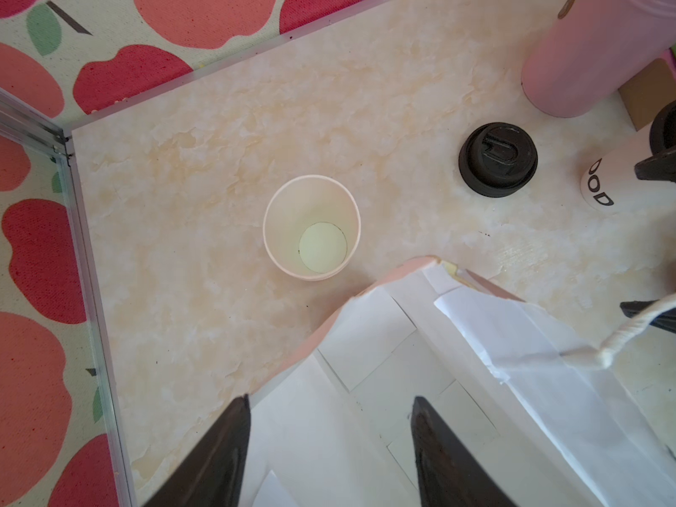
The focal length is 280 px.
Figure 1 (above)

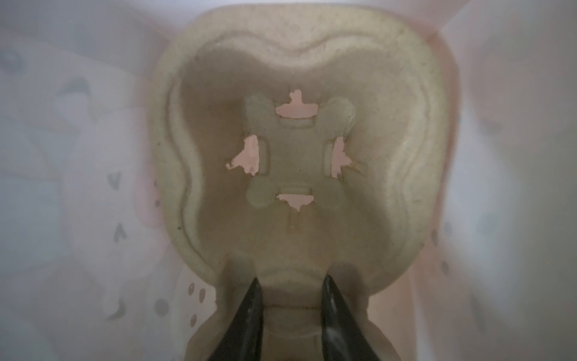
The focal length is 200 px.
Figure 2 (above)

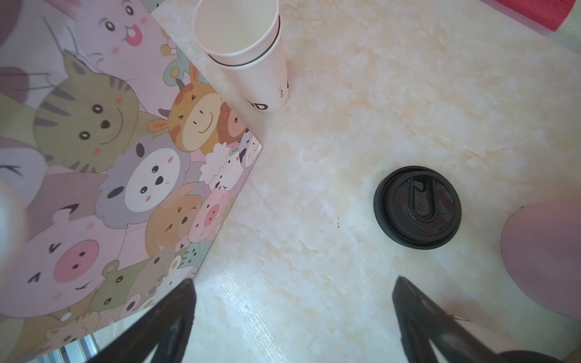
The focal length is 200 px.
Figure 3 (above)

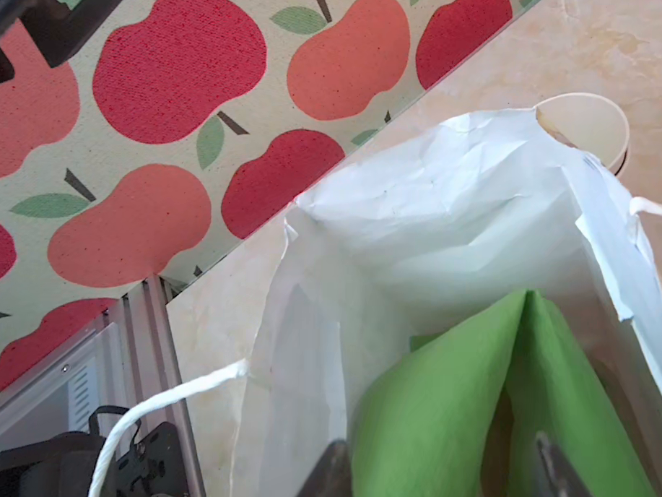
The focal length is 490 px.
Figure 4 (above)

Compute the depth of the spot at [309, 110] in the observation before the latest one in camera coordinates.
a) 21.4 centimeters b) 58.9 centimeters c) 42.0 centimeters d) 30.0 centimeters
d
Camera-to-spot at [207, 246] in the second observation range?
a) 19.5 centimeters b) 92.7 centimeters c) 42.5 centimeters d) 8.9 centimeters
d
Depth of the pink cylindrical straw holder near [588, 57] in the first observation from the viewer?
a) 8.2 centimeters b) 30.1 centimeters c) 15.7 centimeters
b
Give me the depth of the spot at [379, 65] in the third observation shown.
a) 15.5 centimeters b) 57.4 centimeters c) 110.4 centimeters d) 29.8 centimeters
d
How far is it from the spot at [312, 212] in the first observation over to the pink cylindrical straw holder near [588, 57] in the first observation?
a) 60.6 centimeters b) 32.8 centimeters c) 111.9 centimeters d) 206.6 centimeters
b
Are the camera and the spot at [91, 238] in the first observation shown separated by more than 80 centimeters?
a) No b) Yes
a
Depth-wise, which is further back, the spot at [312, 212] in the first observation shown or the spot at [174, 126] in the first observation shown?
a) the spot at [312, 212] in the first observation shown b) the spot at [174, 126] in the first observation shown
b
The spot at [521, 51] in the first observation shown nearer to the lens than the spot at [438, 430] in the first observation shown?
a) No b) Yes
a
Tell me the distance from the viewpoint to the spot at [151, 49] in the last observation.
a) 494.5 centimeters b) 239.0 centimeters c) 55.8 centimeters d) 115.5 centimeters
c
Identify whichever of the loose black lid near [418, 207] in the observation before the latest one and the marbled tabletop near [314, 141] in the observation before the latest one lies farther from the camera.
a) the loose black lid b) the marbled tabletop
b
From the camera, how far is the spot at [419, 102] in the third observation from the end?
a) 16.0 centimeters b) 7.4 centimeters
b
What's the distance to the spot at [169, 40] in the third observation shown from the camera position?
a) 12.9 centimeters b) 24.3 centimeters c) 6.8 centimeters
a
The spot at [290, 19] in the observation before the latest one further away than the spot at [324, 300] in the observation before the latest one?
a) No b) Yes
b
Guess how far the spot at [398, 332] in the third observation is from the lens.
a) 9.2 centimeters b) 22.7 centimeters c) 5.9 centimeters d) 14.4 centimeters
b
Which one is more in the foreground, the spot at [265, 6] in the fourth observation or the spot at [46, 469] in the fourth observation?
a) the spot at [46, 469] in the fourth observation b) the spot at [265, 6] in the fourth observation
a
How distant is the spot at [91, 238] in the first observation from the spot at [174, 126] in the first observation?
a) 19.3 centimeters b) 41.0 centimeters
a
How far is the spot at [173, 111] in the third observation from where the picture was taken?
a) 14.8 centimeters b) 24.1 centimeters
a
